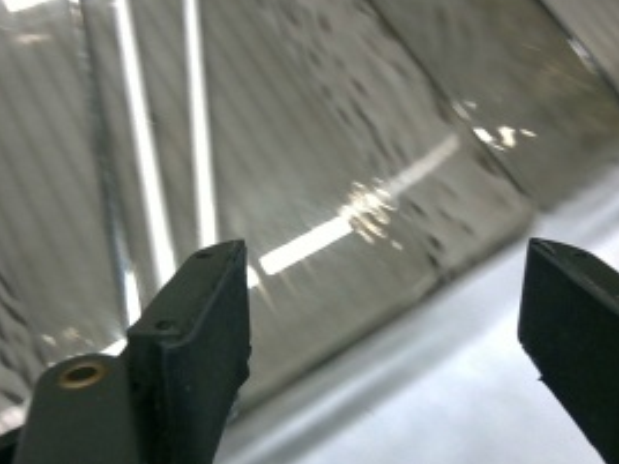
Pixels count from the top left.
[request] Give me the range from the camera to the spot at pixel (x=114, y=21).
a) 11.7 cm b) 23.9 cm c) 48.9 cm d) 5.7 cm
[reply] b)
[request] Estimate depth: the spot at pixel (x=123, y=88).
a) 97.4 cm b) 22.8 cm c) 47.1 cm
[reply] b)
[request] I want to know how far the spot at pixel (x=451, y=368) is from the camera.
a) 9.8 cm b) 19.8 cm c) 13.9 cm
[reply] b)
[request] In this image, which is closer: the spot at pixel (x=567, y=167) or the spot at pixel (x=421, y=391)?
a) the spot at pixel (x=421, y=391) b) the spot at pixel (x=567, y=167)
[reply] a)
